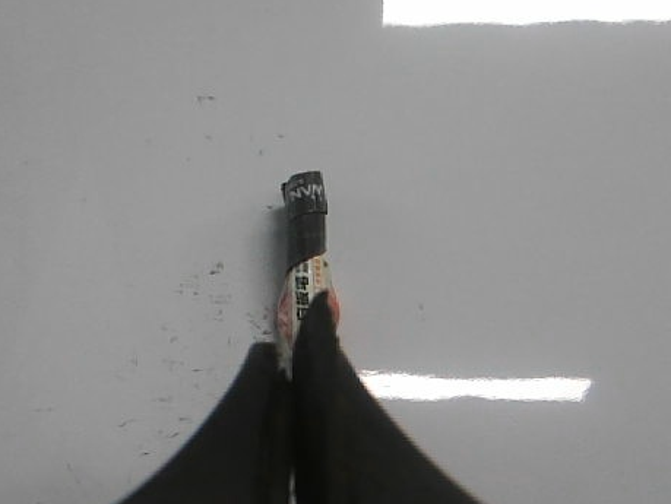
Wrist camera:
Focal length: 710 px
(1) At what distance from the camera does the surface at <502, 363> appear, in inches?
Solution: around 13.7 inches
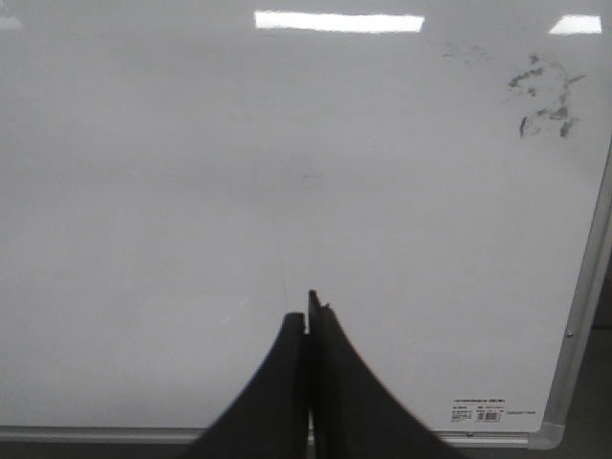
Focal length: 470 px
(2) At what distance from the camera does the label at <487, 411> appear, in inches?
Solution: around 16.8 inches
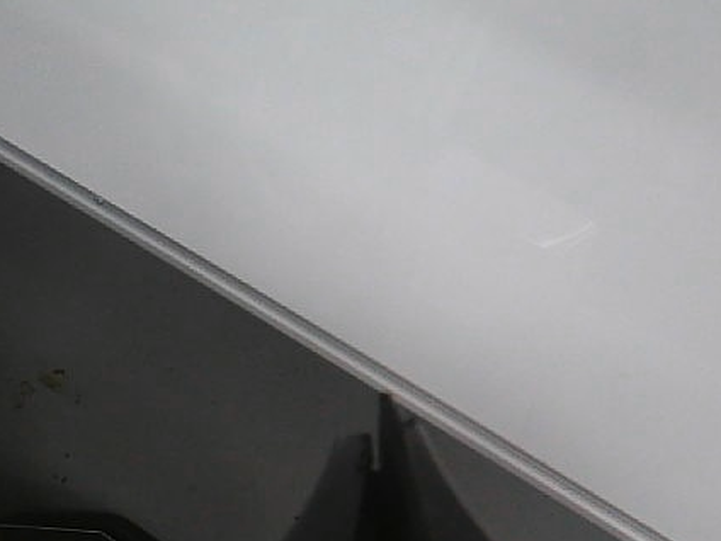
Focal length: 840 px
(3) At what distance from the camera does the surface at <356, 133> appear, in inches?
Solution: around 15.3 inches
